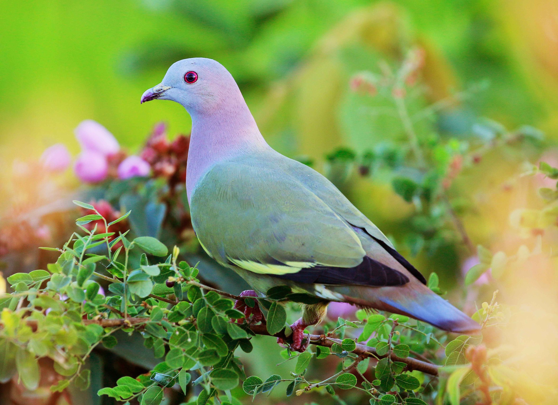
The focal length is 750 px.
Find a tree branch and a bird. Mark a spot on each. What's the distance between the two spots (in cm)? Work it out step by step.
Tree branch: at (264, 331), depth ~ 49.1 cm
Bird: at (286, 213), depth ~ 51.2 cm
Offset in the image plane ~ 7.8 cm
Depth offset = 51.2 - 49.1 = 2.1 cm
Distance = sqrt(offset in the image plane**2 + depth offset**2) = sqrt(7.8**2 + 2.1**2) = 8.1 cm
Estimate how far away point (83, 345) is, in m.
0.415
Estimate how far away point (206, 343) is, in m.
0.452
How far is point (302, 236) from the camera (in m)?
0.501
